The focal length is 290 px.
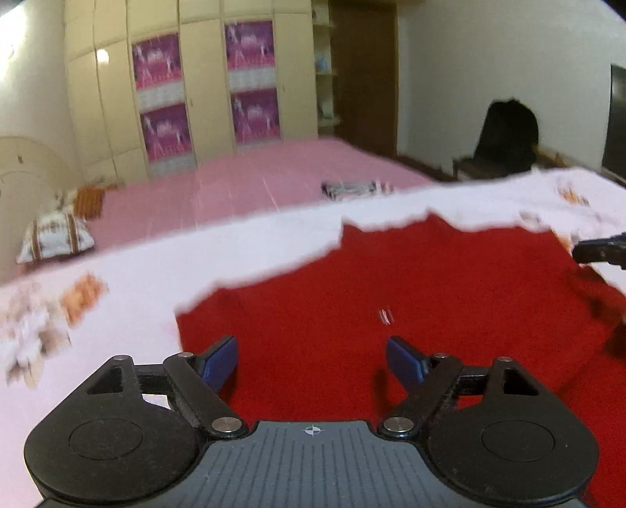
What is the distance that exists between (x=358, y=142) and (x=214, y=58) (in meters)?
1.844

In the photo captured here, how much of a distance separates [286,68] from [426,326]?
8.161 feet

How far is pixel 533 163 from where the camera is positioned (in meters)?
1.613

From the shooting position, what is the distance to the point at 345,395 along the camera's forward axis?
0.532ft

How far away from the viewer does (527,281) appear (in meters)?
0.232

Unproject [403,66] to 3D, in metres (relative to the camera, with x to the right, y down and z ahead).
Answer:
(1.026, -2.355, 2.639)

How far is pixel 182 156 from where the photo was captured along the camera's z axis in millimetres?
2085

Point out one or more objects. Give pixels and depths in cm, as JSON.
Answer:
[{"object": "white sheet", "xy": [137, 270], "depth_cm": 28.7}]

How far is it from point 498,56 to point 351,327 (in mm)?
2740

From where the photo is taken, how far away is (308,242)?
313 mm

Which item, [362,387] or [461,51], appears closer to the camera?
[362,387]

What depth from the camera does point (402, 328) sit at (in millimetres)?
205

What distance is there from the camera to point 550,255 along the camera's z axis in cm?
26.6

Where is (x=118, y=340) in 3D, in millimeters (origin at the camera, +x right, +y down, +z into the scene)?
(-166, 58, 206)

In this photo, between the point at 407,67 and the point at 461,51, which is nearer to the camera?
the point at 461,51

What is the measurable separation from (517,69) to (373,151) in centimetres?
195.4

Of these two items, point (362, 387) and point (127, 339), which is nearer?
point (362, 387)

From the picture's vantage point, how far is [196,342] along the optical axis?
0.194 meters
